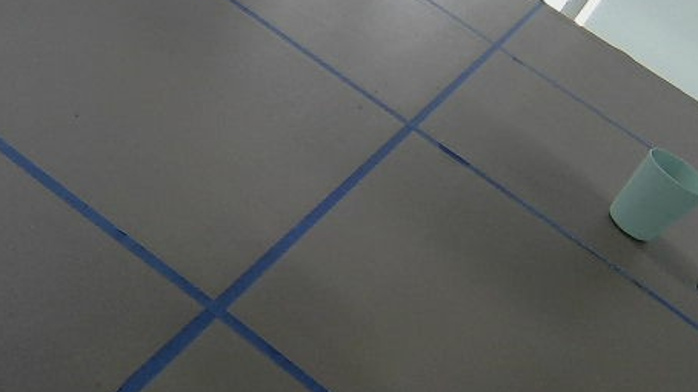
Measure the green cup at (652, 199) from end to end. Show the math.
True span ≈ 11.2 cm
Edge pixels: (622, 230), (688, 163)
Span in pixels = √((688 − 622)² + (230 − 163)²) = 94 px
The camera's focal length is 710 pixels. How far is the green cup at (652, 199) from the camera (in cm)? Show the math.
Distance from the camera = focal length × true span ÷ span in pixels = 710 × 11.2 ÷ 94 = 84.6 cm
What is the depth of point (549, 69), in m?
1.12
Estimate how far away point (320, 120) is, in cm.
70.9
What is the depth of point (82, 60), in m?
0.61
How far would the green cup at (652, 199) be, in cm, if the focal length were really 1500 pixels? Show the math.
Distance from the camera = focal length × true span ÷ span in pixels = 1500 × 11.2 ÷ 94 = 178.7 cm
